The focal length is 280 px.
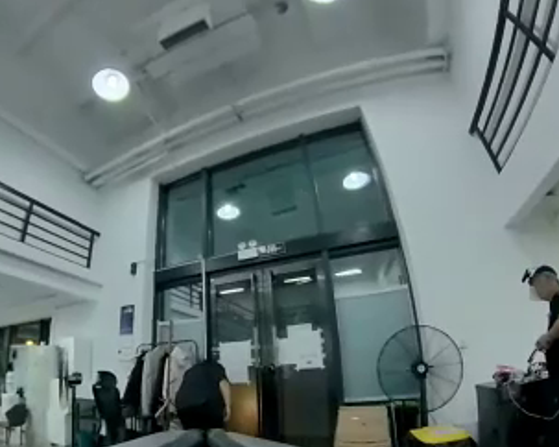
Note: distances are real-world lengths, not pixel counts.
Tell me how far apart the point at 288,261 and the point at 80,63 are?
4838 millimetres

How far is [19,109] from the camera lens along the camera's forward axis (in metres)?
3.799

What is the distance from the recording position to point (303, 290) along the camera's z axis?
12.055 ft

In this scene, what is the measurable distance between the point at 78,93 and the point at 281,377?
5967mm

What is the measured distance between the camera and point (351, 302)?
11.441 feet

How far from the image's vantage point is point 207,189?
4964mm

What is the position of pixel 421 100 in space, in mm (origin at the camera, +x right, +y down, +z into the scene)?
(2149, -1880, 4225)

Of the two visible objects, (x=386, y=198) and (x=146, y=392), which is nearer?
(x=146, y=392)

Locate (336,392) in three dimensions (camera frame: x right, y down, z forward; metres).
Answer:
(0.762, 1.929, 2.975)

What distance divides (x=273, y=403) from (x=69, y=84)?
6288 mm

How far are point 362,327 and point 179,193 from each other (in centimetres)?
396.3

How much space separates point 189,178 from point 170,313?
259.2 centimetres

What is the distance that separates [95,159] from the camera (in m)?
5.251

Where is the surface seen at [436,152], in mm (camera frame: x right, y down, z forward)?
(2104, -1005, 3804)

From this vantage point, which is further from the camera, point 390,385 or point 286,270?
point 286,270

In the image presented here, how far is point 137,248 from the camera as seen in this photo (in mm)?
4411

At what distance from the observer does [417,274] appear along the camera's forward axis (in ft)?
10.461

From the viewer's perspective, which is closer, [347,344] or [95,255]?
[347,344]

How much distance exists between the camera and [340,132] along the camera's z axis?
4778 mm

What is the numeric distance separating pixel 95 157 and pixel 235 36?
12.234 feet

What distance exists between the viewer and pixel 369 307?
11.166 ft
